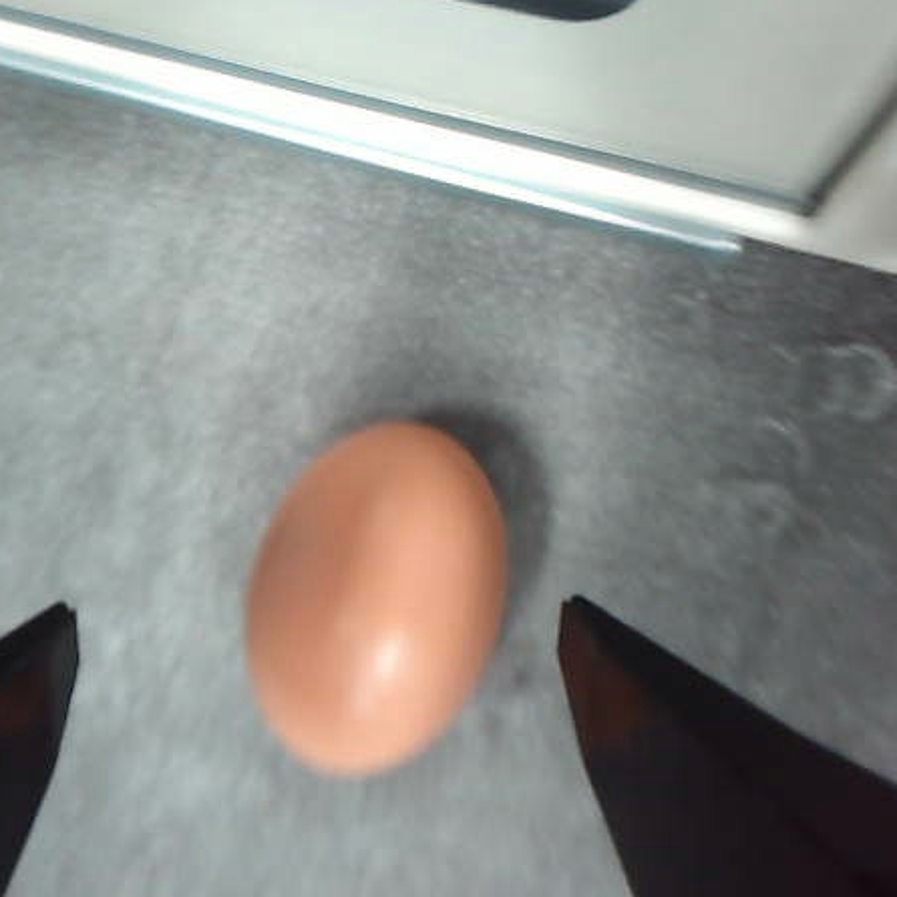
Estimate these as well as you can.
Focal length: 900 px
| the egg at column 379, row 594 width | 1.7 in |
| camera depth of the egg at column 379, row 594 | 5.7 in |
